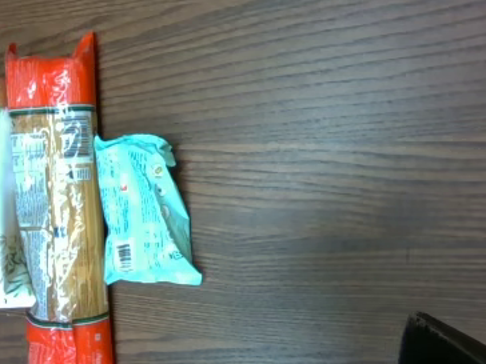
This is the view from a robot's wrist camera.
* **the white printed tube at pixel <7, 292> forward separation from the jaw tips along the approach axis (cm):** 22
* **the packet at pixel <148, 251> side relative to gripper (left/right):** left
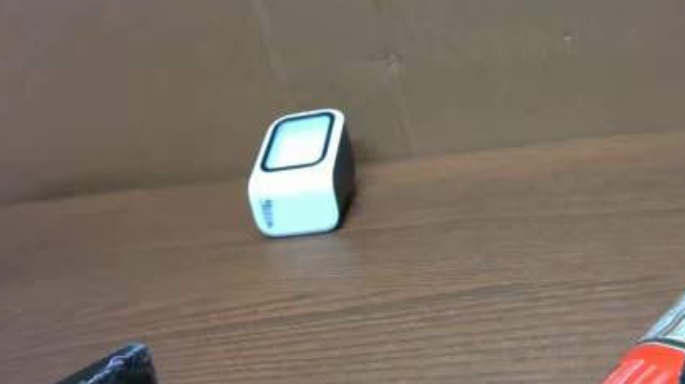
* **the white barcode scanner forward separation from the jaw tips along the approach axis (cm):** 40
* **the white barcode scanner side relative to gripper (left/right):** left
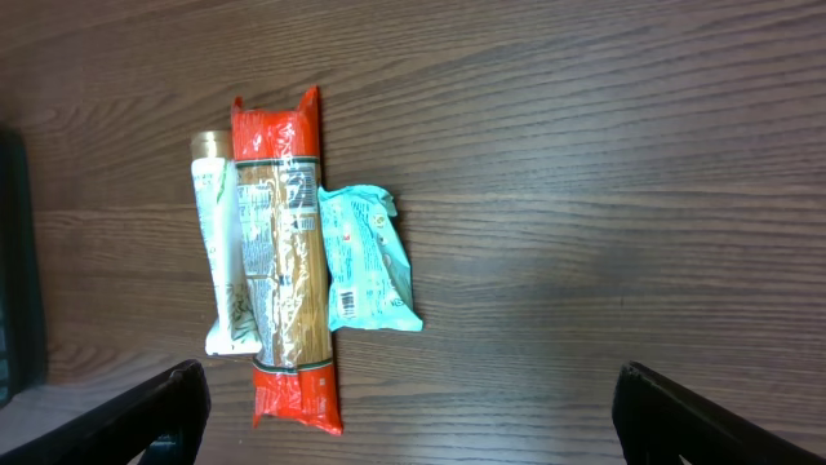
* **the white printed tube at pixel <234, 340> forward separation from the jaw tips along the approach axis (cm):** 23
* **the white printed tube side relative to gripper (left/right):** left
